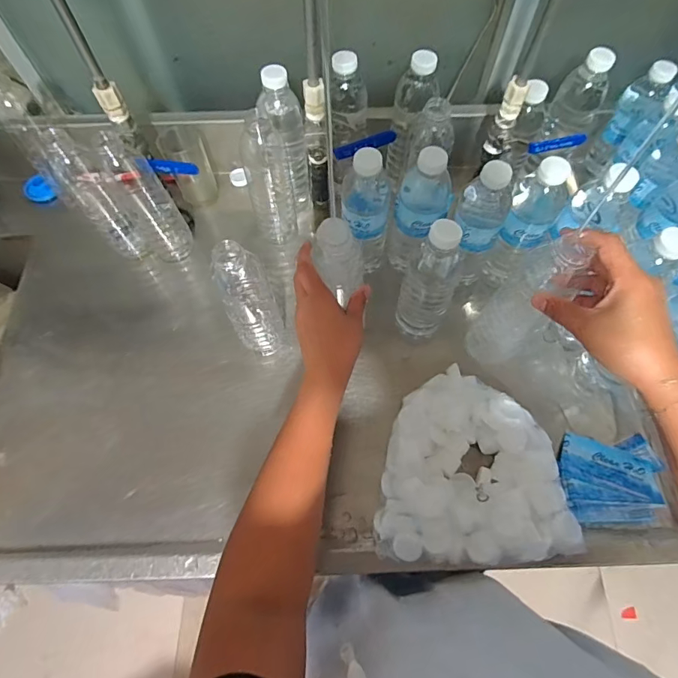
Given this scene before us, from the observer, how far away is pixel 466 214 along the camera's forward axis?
19.96 inches

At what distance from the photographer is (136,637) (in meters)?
1.215

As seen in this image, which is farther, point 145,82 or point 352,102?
point 145,82

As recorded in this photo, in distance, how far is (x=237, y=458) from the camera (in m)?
0.559

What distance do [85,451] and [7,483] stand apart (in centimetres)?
9.3

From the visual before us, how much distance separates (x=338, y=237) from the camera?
420 mm

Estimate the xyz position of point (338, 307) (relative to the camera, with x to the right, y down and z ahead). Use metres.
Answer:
(0.000, -0.033, 0.452)

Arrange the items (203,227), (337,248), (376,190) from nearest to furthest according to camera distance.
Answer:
(337,248) → (376,190) → (203,227)

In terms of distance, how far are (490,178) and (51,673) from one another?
1589mm

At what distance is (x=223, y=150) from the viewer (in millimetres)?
708

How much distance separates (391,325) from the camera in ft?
1.980

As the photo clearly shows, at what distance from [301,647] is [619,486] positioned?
40.2cm

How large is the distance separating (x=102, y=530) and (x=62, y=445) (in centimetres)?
12.8

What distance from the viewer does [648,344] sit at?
33.0cm

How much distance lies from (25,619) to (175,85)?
1.445 meters

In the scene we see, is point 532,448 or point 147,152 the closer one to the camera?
point 532,448

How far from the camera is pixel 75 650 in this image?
119.2cm

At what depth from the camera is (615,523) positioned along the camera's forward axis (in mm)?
494

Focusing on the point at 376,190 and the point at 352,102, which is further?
the point at 352,102

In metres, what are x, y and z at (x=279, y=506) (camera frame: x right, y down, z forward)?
(-0.051, 0.144, 0.371)

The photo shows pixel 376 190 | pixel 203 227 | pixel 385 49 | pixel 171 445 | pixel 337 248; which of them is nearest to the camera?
pixel 337 248

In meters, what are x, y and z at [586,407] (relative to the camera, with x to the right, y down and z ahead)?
(0.326, 0.090, 0.563)

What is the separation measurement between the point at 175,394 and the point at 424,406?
33.6cm
